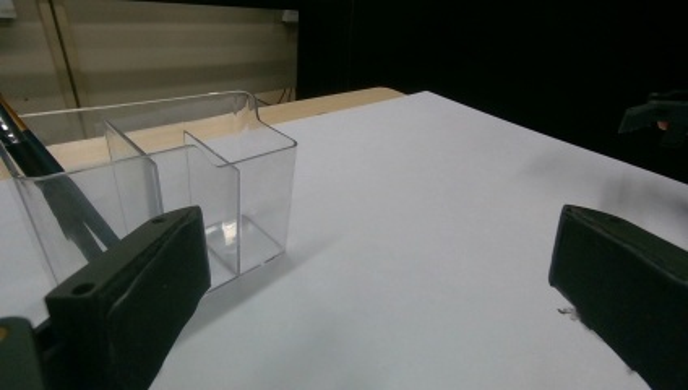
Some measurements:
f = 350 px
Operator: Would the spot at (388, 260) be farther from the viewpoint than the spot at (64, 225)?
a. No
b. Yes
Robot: b.
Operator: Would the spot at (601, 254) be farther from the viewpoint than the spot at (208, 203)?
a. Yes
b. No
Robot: b.
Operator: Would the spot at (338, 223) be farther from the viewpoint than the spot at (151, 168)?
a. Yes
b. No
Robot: a.
